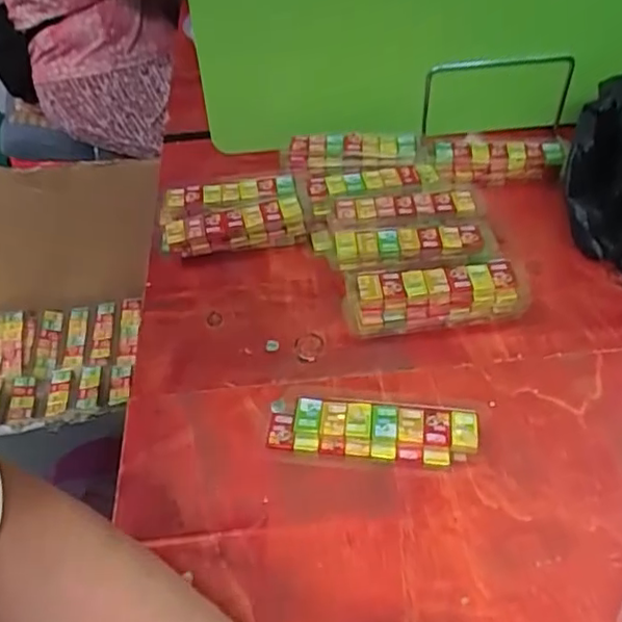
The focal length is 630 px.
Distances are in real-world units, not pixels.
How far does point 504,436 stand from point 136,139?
993mm

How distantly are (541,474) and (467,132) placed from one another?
409 mm

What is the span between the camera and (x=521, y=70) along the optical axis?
635 millimetres

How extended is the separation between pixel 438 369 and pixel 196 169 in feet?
1.33

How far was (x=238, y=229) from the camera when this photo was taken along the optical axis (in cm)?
56.1

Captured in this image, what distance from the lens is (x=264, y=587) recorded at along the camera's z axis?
0.36 m

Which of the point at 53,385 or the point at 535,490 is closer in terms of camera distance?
the point at 535,490

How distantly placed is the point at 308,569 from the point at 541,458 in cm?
17.0

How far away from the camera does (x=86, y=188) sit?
0.81m

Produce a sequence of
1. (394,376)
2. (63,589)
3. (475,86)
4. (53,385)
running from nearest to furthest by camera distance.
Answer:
(63,589) → (394,376) → (475,86) → (53,385)

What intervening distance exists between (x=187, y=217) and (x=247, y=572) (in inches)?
12.92

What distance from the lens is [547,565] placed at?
1.210 feet

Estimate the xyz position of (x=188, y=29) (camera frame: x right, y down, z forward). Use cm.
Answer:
(-14.4, -33.1, 74.2)

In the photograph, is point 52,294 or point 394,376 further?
point 52,294

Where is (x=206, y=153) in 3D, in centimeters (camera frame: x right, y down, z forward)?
(-11.9, -17.9, 71.9)

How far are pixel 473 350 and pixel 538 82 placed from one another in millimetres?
328

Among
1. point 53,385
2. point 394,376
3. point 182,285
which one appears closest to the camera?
point 394,376

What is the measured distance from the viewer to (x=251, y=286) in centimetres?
54.7

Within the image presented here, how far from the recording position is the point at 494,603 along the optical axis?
354mm

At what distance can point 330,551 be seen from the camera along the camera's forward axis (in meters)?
0.37

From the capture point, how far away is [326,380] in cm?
47.0

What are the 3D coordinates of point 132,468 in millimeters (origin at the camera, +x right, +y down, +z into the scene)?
(-120, 106, 425)

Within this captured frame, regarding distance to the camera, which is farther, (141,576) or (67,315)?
(67,315)
